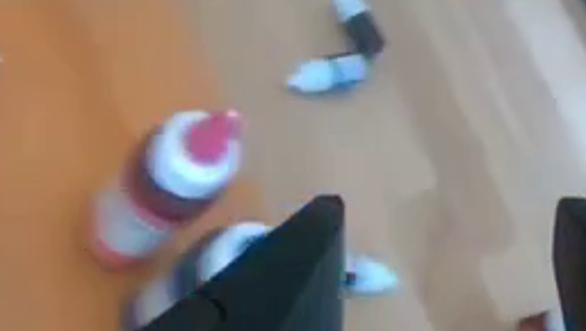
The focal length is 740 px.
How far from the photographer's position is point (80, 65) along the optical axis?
0.356 m

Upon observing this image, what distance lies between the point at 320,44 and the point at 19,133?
176mm

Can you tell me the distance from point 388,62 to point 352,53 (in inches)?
1.67

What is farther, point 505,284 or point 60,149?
point 505,284

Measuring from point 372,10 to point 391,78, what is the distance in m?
0.049

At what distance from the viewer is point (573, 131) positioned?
51.3cm

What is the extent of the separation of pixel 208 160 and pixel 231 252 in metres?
0.031

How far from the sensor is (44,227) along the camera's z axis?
321mm

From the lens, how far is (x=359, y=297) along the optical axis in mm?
378

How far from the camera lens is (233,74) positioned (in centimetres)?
39.5

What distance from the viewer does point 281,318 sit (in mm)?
72

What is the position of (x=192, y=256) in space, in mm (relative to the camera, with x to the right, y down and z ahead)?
(-35, 32, 274)

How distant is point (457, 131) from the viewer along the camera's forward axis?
45.7 cm

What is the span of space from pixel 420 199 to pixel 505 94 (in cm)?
12.1

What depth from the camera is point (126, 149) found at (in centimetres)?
35.0

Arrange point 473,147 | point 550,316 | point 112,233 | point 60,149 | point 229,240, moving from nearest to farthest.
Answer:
point 229,240
point 112,233
point 60,149
point 550,316
point 473,147

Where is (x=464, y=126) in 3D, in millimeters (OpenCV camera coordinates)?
(109, -25, 461)

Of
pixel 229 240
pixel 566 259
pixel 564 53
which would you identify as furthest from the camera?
pixel 564 53

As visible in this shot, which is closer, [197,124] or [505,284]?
[197,124]

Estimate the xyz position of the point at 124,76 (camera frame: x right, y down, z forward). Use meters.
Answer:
(-0.080, -0.043, 0.364)

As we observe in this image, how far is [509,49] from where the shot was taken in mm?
513

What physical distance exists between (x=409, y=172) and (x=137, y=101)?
15.8cm

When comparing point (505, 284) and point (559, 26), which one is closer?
point (505, 284)
